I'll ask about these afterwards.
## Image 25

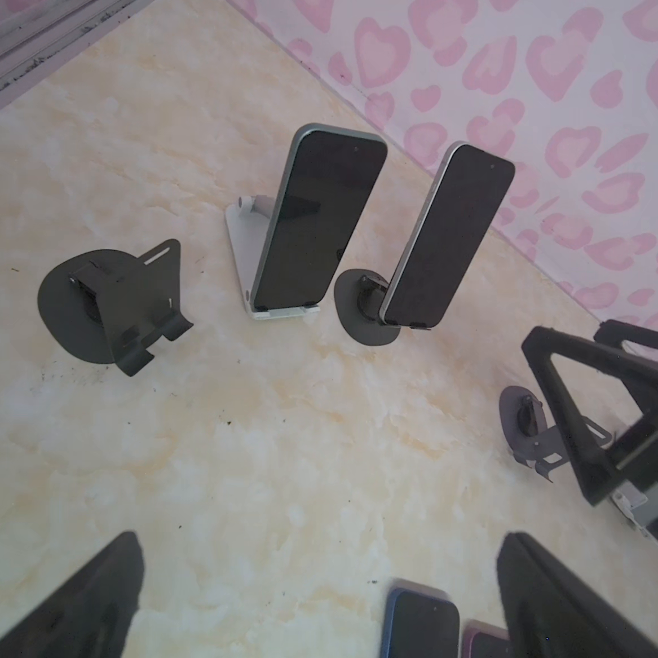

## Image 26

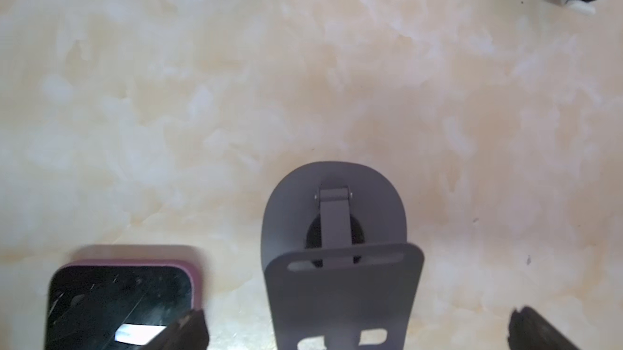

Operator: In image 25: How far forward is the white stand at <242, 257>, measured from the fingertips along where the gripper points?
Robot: Roughly 27.8 cm.
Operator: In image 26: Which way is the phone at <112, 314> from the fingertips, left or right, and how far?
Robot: 12.0 cm left.
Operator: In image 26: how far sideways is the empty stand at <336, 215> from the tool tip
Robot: 0.8 cm left.
